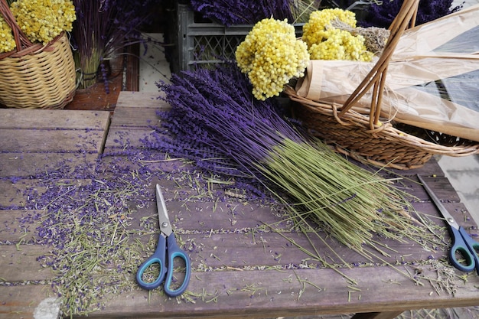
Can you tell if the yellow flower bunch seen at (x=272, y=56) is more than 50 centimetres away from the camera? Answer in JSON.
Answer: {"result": true}
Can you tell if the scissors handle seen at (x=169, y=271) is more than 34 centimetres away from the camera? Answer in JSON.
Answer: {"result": true}
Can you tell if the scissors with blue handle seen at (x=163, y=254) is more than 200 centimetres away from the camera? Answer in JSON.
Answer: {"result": false}
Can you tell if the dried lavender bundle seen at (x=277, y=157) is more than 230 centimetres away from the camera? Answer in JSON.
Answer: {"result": false}
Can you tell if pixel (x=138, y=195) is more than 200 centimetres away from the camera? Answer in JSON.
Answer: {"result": false}
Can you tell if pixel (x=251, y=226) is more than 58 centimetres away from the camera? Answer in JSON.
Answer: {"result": true}
